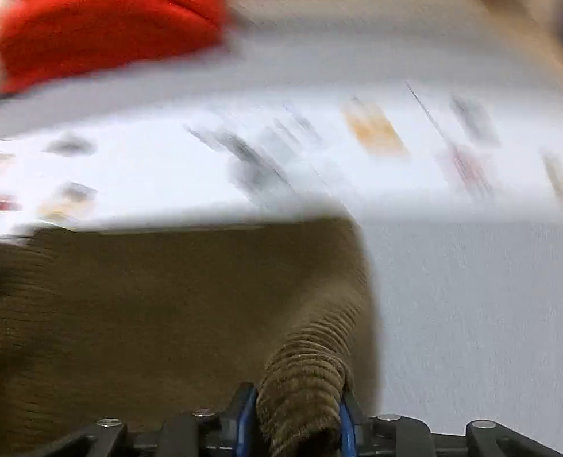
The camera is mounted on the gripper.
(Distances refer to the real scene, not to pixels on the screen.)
Question: distance pixel column 354, row 107 and pixel column 562, row 189
Answer: Approx. 37 cm.

Question: Report the depth value at pixel column 391, row 351.
Answer: Approx. 32 cm.

Question: closest to cam between pixel column 222, row 209 and pixel column 354, row 107?
Answer: Pixel column 222, row 209.

Question: How far do you reckon pixel column 222, row 209 is from pixel column 391, row 351?
Answer: Approx. 25 cm.

